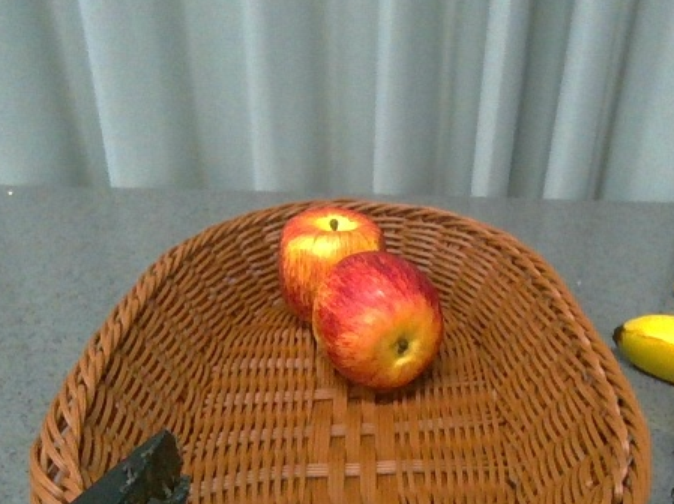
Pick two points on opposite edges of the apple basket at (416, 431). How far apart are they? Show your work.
Actual span ≈ 22.8 cm
Edge pixels: (41, 431), (647, 431)
Span in the image = 647 − 41 = 606 px
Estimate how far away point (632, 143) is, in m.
0.64
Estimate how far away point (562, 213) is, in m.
0.61
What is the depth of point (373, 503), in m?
0.26
